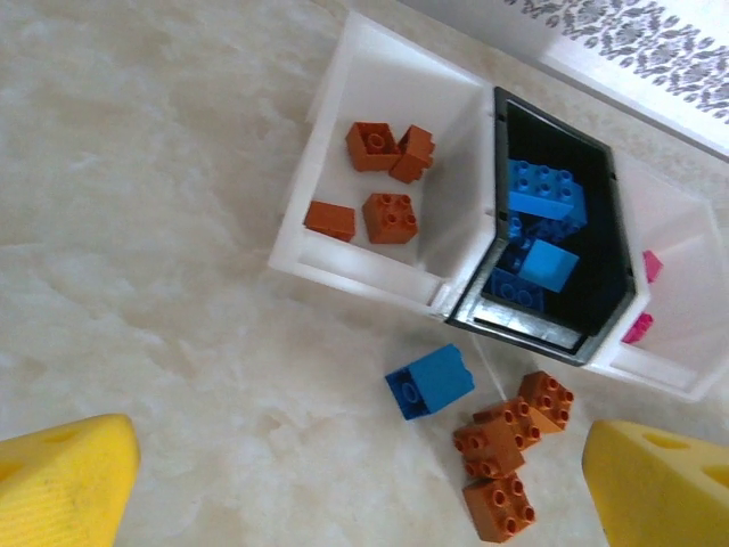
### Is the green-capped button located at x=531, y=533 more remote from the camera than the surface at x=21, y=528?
not in the image

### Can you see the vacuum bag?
no

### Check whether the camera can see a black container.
yes

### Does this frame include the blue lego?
yes

